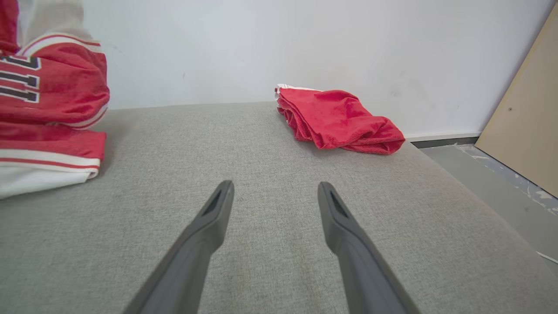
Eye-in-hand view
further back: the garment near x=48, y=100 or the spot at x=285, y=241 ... The garment near x=48, y=100.
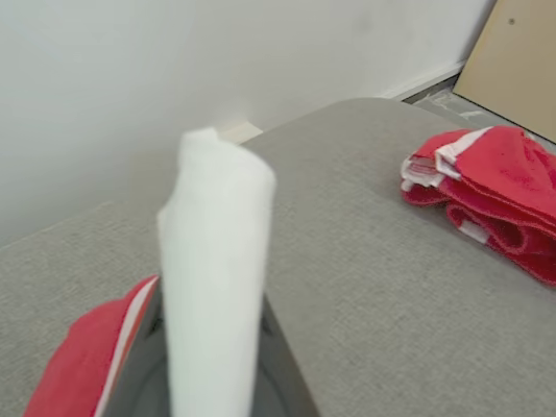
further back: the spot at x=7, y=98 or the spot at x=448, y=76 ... The spot at x=448, y=76.
